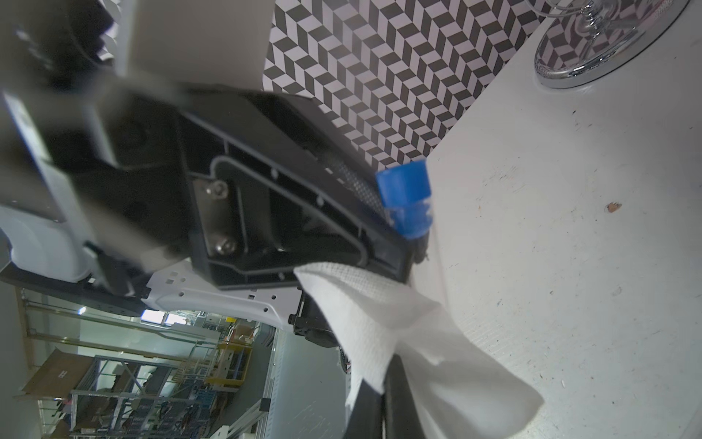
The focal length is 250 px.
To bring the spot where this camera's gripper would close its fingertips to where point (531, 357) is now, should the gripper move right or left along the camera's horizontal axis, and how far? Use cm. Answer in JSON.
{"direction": "right", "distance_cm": 15.4}

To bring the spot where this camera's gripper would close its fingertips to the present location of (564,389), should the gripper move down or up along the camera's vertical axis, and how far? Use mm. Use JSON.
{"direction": "down", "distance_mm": 74}

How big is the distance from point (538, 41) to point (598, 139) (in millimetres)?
242

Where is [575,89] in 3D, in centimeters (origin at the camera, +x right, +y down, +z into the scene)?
(26.5, -16.6, 31.2)

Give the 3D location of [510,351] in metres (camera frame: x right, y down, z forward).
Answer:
(0.144, 0.116, 0.248)

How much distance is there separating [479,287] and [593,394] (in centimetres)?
13.0

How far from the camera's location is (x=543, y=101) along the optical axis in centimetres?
34.3

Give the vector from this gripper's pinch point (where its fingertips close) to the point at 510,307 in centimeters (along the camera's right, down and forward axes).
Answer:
(15.4, 2.8, 17.0)

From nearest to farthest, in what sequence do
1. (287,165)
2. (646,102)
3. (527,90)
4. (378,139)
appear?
(287,165)
(646,102)
(527,90)
(378,139)

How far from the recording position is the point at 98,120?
0.215ft

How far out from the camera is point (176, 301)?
0.33 m

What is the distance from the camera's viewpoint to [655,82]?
0.803ft

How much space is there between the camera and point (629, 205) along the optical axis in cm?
21.9

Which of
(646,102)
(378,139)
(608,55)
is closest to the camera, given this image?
(646,102)

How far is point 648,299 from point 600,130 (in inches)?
6.83

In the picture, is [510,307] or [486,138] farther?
[486,138]

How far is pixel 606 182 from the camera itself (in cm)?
24.2

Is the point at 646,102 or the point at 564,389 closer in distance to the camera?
the point at 564,389

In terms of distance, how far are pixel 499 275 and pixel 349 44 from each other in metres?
0.42

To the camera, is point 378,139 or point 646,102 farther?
point 378,139

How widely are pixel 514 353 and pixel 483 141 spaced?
297mm

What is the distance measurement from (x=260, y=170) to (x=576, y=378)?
27.3cm

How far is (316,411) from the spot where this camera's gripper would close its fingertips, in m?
0.47

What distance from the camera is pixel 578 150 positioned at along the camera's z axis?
27.6cm

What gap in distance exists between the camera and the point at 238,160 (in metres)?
0.08

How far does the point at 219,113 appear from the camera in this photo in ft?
0.25

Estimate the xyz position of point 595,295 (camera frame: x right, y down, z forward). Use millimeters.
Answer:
(198, 53, 213)
